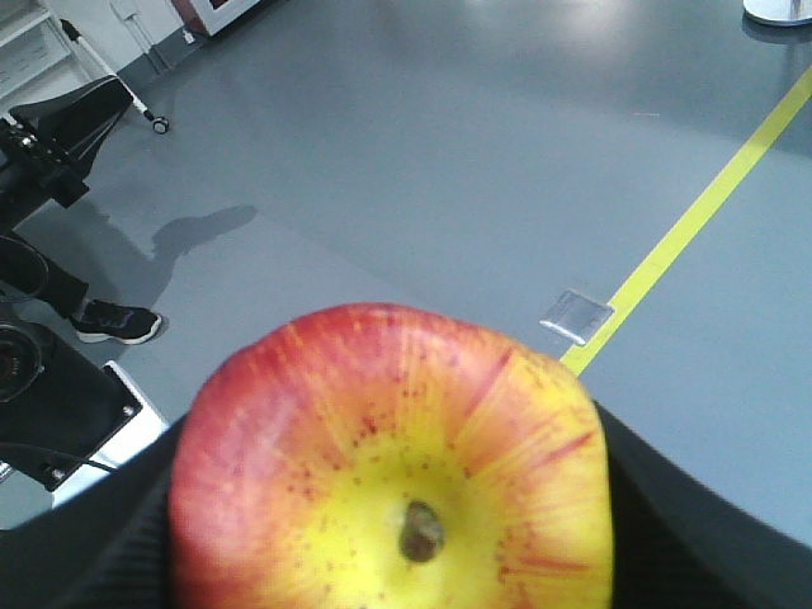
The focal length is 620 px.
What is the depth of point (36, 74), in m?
2.71
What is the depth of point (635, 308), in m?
1.37
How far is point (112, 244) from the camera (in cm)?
227.9
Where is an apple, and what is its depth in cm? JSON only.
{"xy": [385, 456], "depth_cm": 8.8}
